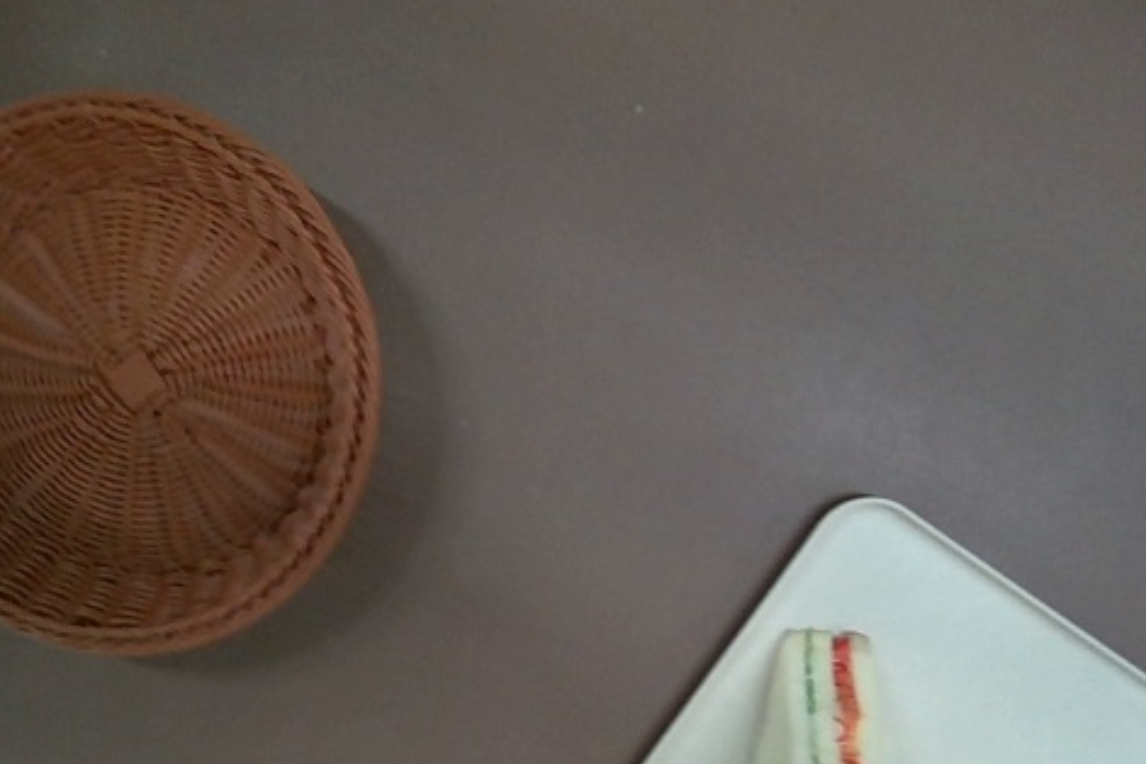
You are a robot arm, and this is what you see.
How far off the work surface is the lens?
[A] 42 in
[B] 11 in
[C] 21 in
C
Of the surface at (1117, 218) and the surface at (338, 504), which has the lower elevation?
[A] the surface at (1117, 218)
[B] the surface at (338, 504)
A
